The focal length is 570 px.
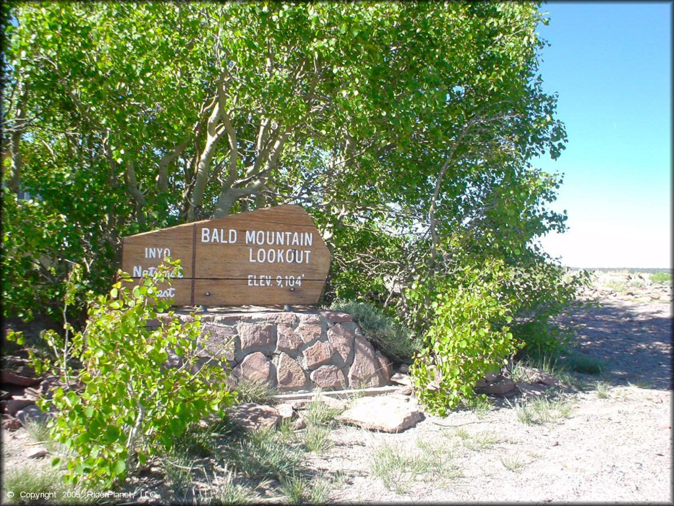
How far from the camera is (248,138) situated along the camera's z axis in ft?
29.1

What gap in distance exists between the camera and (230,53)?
6.66 m

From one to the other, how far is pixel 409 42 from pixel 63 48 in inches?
158

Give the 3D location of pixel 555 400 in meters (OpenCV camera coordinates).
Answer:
(2.50, 1.69, 6.48)

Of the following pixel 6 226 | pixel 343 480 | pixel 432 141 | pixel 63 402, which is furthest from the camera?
pixel 432 141

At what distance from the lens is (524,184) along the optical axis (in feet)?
22.1

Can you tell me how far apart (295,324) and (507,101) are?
4.10 meters

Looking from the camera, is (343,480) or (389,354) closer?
(343,480)

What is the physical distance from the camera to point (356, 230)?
8.23 m

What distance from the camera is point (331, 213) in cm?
822

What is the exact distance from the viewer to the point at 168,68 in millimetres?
6461

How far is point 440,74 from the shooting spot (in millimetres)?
6984

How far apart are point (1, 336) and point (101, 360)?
7.92 ft

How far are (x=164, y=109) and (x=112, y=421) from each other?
3.95 m

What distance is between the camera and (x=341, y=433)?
527 centimetres

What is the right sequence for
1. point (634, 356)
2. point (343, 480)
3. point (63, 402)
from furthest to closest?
1. point (634, 356)
2. point (343, 480)
3. point (63, 402)

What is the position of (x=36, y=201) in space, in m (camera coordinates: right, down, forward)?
(-3.05, -0.52, 5.75)

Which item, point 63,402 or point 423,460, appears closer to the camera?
point 63,402

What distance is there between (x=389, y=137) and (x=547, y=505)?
4.71 meters

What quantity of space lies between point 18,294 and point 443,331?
431 centimetres

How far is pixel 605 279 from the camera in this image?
21016 mm

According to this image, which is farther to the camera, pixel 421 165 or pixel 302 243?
pixel 421 165

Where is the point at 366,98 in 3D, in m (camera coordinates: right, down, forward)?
(0.34, -1.80, 6.60)
